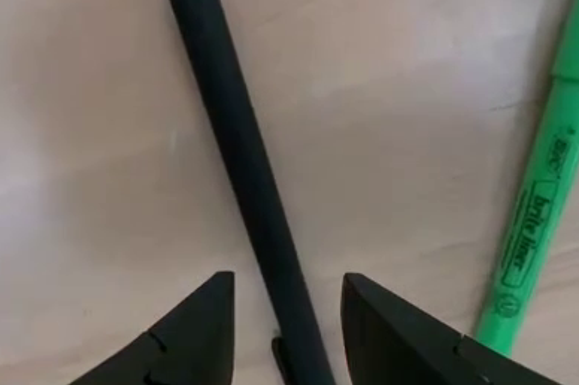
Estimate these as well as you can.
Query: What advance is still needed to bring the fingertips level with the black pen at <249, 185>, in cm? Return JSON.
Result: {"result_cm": 1.2}
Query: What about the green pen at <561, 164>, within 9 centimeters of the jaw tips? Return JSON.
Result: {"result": true}
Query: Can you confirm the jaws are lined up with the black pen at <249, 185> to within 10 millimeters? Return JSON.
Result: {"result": false}
